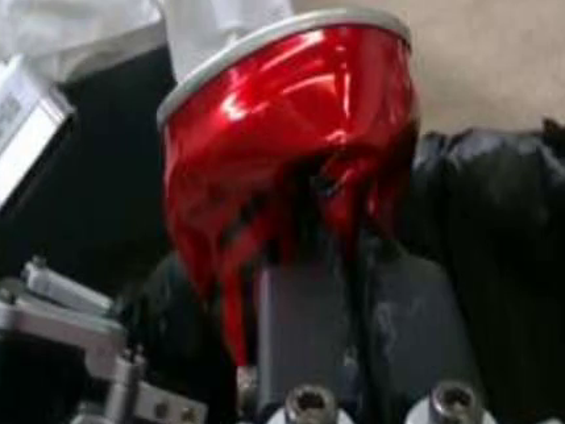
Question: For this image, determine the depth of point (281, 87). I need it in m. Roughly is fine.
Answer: around 0.11 m

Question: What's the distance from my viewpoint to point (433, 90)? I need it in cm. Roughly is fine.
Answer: around 126 cm

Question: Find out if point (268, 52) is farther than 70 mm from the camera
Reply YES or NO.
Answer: YES

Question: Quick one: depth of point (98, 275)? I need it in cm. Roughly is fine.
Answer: around 70 cm

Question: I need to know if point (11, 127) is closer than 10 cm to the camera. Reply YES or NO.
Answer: NO

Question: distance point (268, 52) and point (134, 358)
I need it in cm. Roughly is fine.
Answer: around 15 cm

